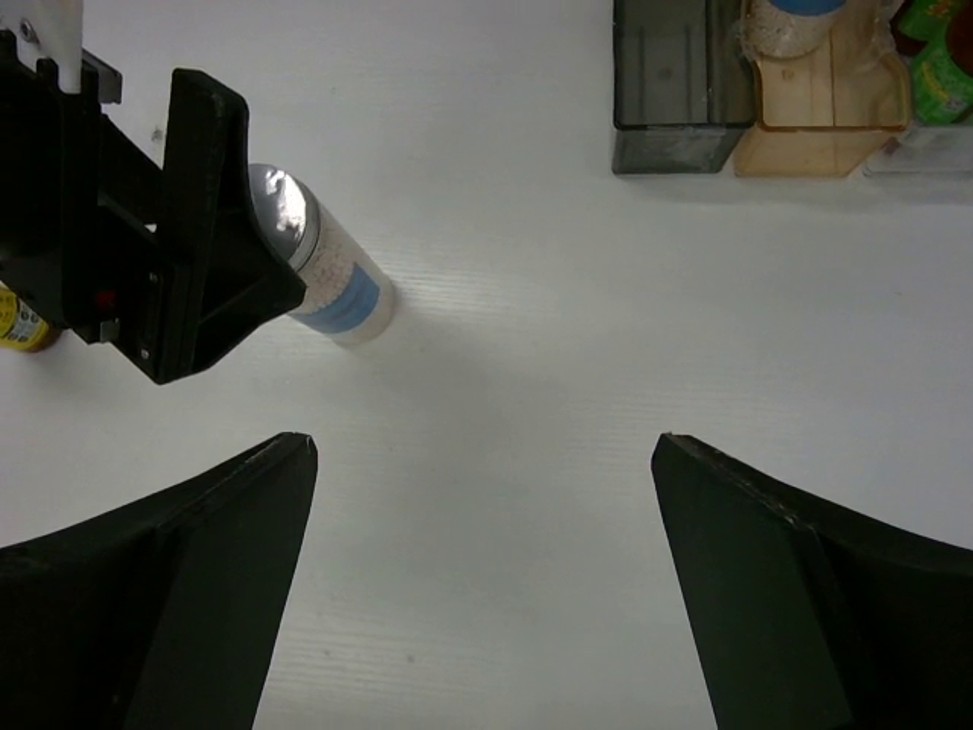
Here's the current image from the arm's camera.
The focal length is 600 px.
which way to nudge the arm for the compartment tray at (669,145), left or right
Right
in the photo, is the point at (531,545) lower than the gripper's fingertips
Yes
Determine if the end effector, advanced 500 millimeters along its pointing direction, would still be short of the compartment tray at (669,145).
No
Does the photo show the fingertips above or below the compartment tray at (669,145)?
Below
